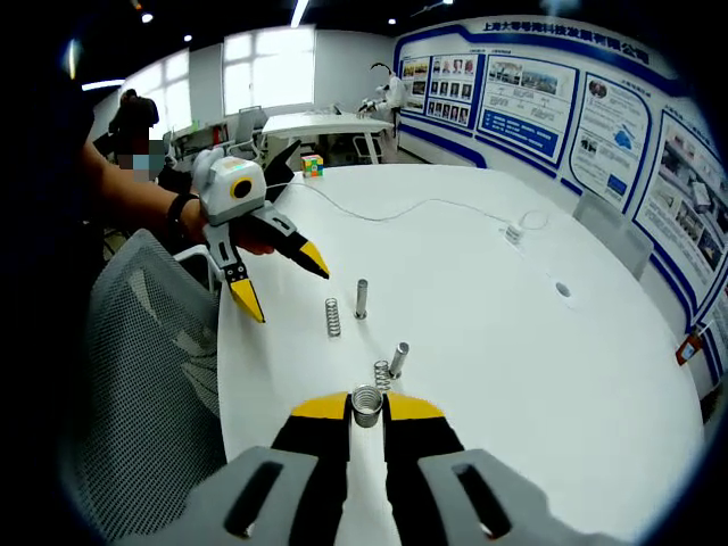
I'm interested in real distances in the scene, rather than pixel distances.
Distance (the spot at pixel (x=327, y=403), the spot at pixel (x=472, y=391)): 21.4 centimeters
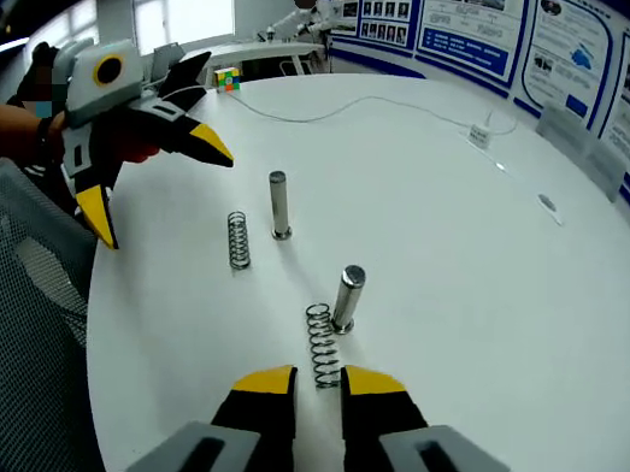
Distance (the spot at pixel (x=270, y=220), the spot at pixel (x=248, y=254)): 4.5 centimeters
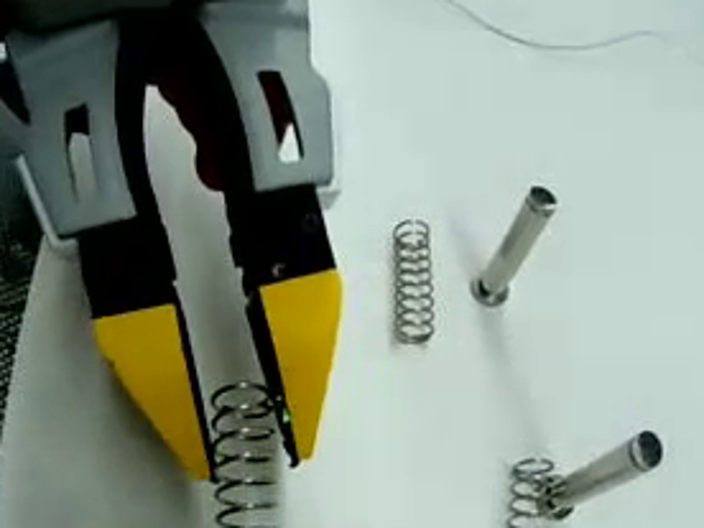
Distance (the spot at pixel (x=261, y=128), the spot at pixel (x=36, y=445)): 13.3 centimeters
